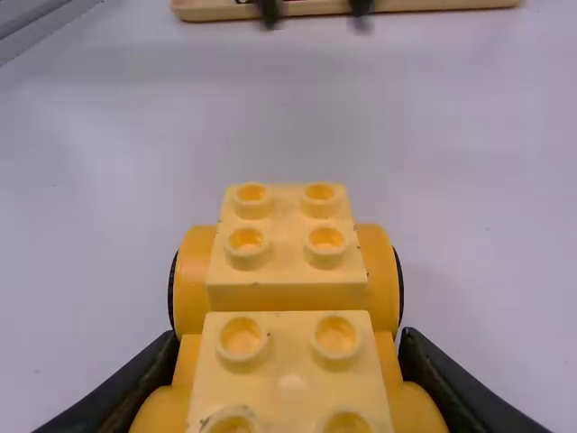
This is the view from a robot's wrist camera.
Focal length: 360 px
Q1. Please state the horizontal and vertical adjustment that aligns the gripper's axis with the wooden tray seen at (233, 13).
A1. Go 6.0 cm to the left and 10.7 cm up.

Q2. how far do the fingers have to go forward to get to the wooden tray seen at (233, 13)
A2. 34.2 cm more.

